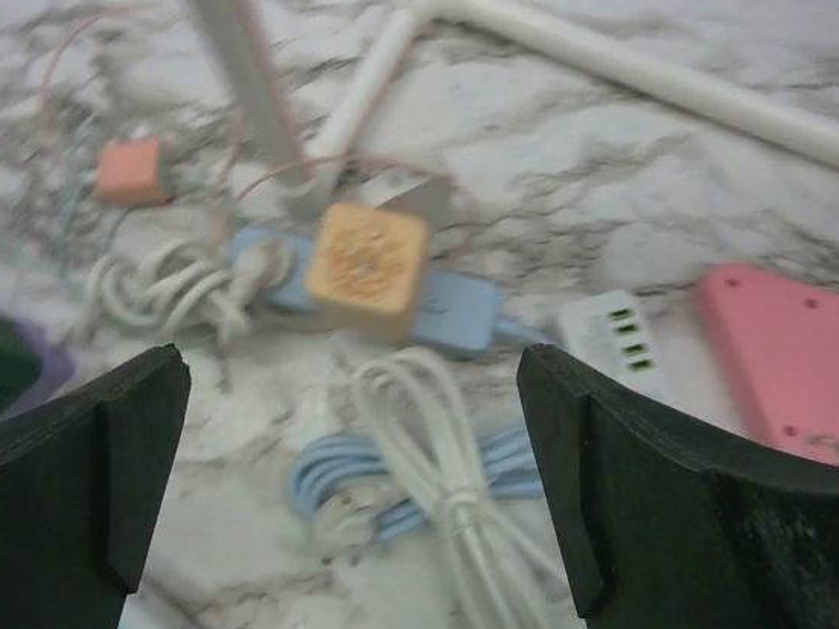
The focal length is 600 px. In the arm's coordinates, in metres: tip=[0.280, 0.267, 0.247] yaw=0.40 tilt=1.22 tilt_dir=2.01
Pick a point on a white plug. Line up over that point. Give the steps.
White plug: pixel (605, 332)
Going straight down, the gripper lands at: (400, 433)
Gap right in the image ≈ 0.119 m
Gap up in the image ≈ 0.057 m
Image right, in the arm's axes = (cos(yaw), sin(yaw)) = (cos(0.40), sin(0.40)) = (0.921, 0.389)
Image up, in the arm's axes = (-sin(yaw), cos(yaw)) = (-0.389, 0.921)
Move = gap right * image right + gap up * image up = 0.119 * (0.921, 0.389) + 0.057 * (-0.389, 0.921) = (0.087, 0.099) m
Target = tip + move = (0.280, 0.267) + (0.087, 0.099) = (0.367, 0.366) m
Length of the move = sqrt(0.087^2 + 0.099^2) = 0.132 m
Lined up before moving (within 0.02 m)? 0.132 >= 0.02, so no
